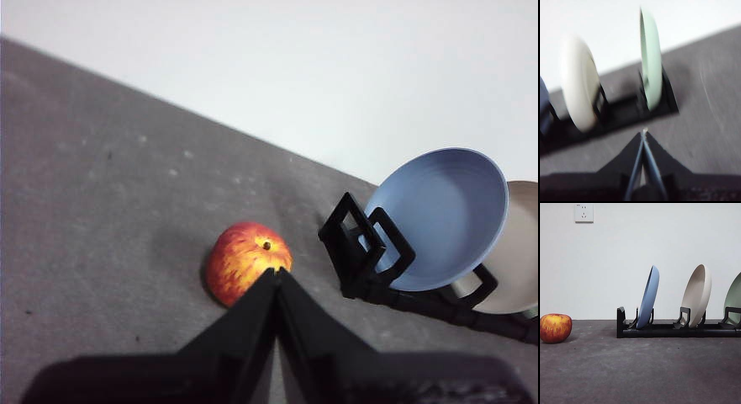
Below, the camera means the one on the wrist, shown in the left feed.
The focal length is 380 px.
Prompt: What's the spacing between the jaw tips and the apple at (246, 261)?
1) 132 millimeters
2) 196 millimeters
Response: 2

